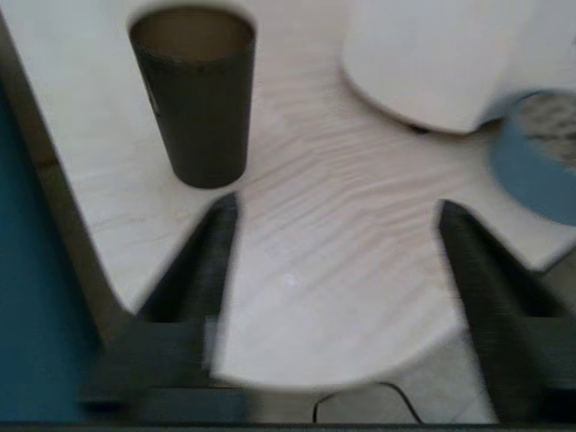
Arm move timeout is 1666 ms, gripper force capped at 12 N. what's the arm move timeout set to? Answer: 1666 ms
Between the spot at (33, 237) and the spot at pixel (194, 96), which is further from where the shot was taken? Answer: the spot at (33, 237)
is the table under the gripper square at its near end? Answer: No, that end is rounded
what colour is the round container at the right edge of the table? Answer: Blue
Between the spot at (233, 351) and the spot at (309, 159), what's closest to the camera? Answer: the spot at (233, 351)
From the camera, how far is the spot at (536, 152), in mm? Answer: 308 millimeters
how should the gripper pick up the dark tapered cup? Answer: Grip its sides gently, keep it upright
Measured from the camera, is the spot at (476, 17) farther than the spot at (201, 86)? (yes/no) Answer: yes
